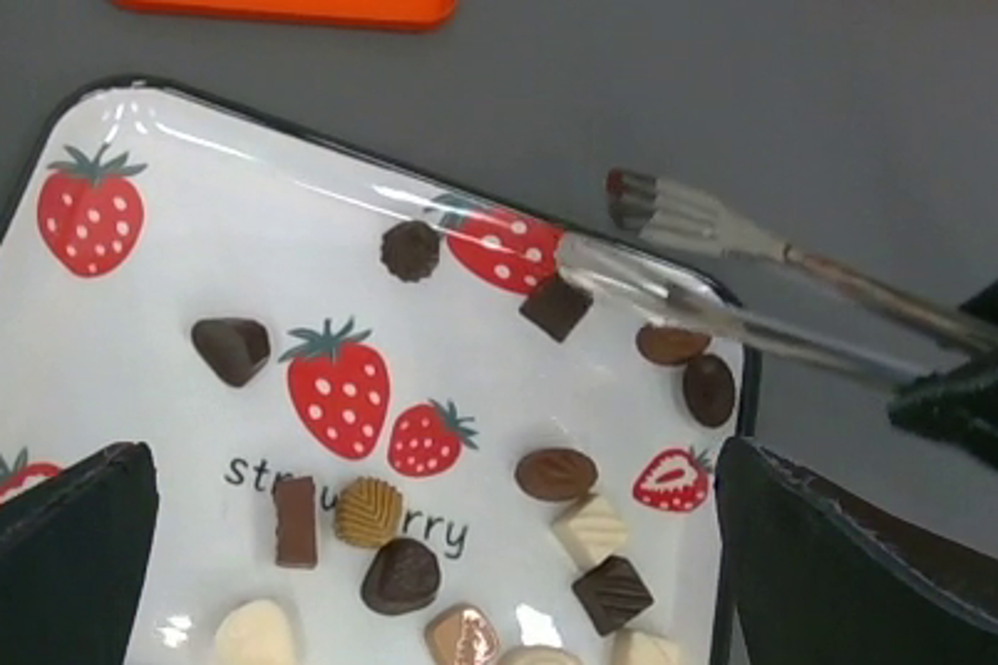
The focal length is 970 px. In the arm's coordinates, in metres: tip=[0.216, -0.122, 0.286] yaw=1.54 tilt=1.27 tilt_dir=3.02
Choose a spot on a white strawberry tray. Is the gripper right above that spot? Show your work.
White strawberry tray: at (170, 212)
Going straight down, the gripper lands at: (269, 625)
Offset right in the picture ≈ -0.055 m
Offset up in the picture ≈ 0.178 m
Picture right, in the arm's axes = (cos(yaw), sin(yaw)) = (cos(1.54), sin(1.54)) = (0.031, 1.000)
Picture up, in the arm's axes = (-sin(yaw), cos(yaw)) = (-1.000, 0.031)
Move = offset right × picture right + offset up × picture up = -0.055 × (0.031, 1.000) + 0.178 × (-1.000, 0.031) = (-0.180, -0.049) m
Goal = tip + move = (0.216, -0.122) + (-0.180, -0.049) = (0.036, -0.171) m
Length of the move = √((-0.180)² + (-0.049)²) = 0.187 m
Lined up (within 0.02 m)? 0.187 ≥ 0.02, so no
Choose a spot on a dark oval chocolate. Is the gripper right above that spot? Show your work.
Dark oval chocolate: at (708, 388)
Going straight down, the gripper lands at: (269, 625)
Offset right in the picture ≈ 0.201 m
Offset up in the picture ≈ 0.114 m
Picture right, in the arm's axes = (cos(yaw), sin(yaw)) = (cos(1.54), sin(1.54)) = (0.031, 1.000)
Picture up, in the arm's axes = (-sin(yaw), cos(yaw)) = (-1.000, 0.031)
Move = offset right × picture right + offset up × picture up = 0.201 × (0.031, 1.000) + 0.114 × (-1.000, 0.031) = (-0.108, 0.205) m
Goal = tip + move = (0.216, -0.122) + (-0.108, 0.205) = (0.108, 0.083) m
Length of the move = √((-0.108)² + 0.205²) = 0.232 m
Lined up (within 0.02 m)? 0.232 ≥ 0.02, so no
